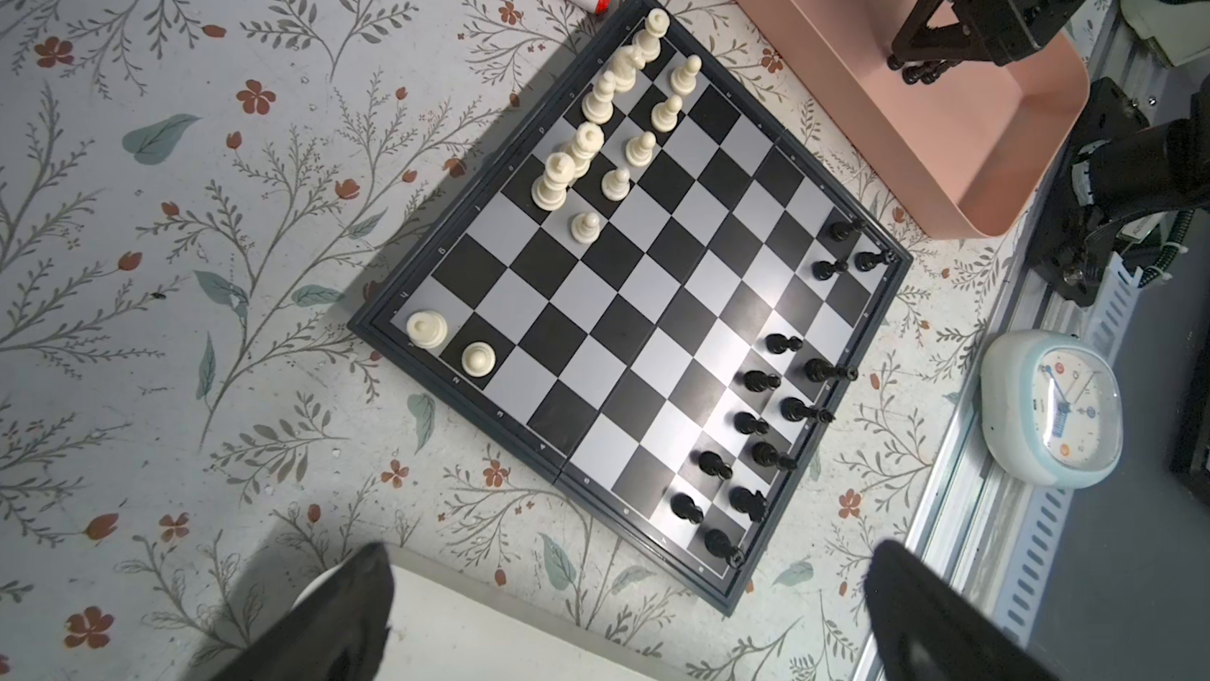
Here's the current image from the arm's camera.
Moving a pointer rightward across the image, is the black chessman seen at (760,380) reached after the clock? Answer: no
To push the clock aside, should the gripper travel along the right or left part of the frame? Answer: right
